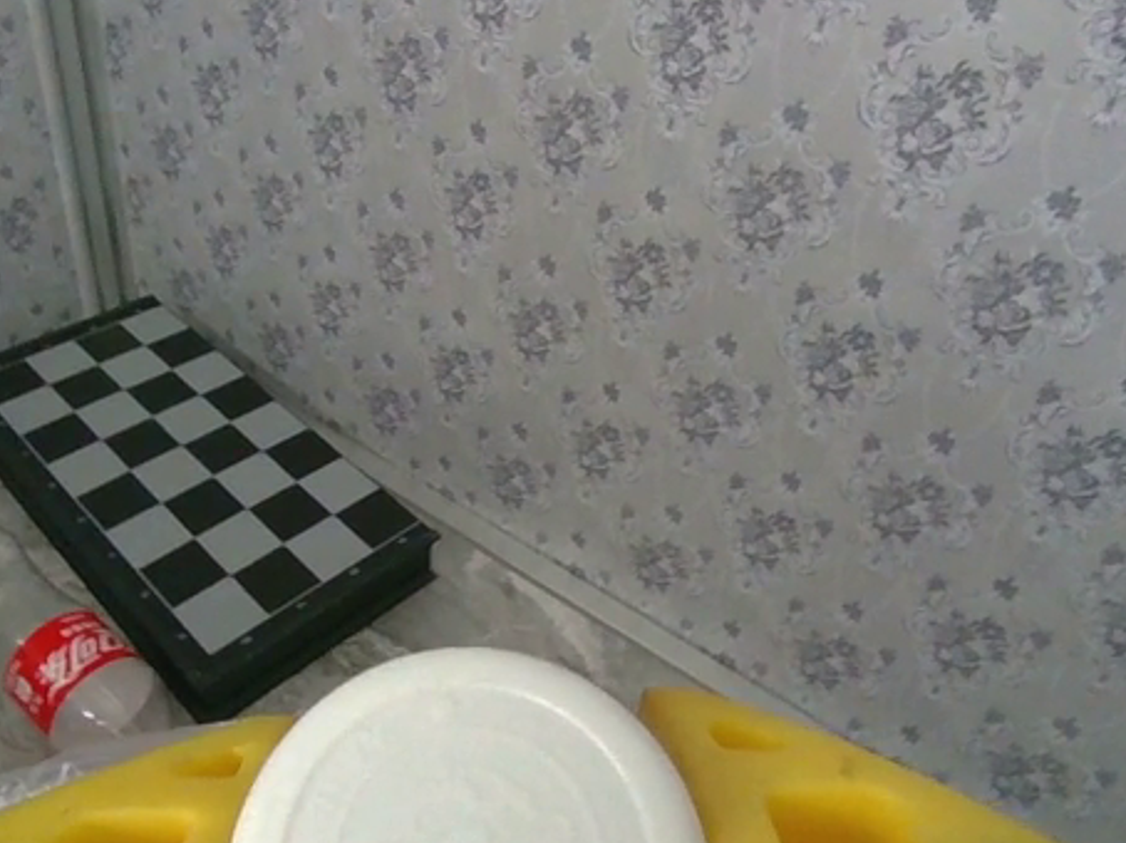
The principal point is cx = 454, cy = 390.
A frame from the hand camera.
If the camera's axes are x right, y down, z forward, what are the coordinates of the bottle relative to the camera, in centimetres? -> (-19.8, 14.8, 50.1)
